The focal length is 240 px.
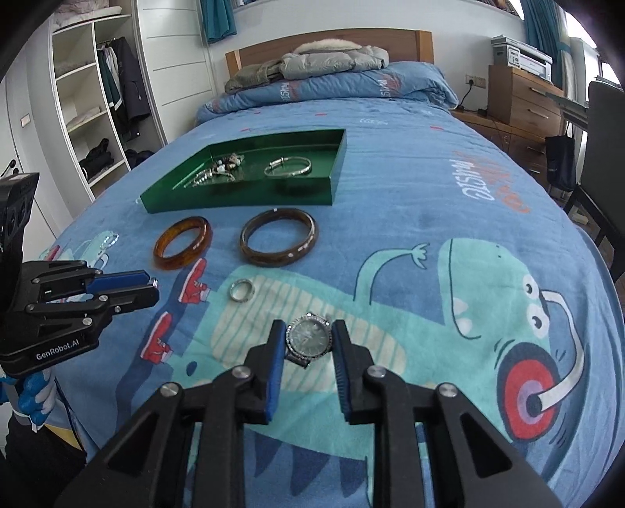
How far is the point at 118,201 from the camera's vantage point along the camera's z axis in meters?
0.435

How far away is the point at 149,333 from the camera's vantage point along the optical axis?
16.7cm

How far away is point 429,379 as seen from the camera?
11.7 cm

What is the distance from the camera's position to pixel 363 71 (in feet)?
3.192

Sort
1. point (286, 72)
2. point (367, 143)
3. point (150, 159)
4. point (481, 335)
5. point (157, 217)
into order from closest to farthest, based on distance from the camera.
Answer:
point (481, 335) < point (157, 217) < point (367, 143) < point (150, 159) < point (286, 72)

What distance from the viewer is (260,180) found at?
249 millimetres

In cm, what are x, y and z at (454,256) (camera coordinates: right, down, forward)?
(12.1, -0.5, 17.5)

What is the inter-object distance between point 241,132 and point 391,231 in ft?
2.077

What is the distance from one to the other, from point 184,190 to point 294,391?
0.277 m

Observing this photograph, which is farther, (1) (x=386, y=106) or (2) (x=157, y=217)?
(1) (x=386, y=106)

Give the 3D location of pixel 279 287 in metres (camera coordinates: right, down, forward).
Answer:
(-0.024, 0.019, 0.184)

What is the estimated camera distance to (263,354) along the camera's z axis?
0.087m

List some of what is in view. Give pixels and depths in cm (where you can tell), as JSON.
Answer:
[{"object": "amber bangle", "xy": [183, 242]}, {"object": "twisted silver ring", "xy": [242, 299]}, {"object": "wardrobe", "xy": [97, 101]}, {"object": "silver bangle", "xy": [288, 167]}, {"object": "green tray", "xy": [238, 203], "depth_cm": 27.7}, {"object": "silver watch", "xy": [308, 340], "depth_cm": 10.8}]

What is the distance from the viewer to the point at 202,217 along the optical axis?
0.827 feet

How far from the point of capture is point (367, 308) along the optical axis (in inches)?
6.31

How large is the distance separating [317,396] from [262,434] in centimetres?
4.1

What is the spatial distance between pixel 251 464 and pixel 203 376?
0.225 ft

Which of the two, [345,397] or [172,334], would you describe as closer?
[345,397]
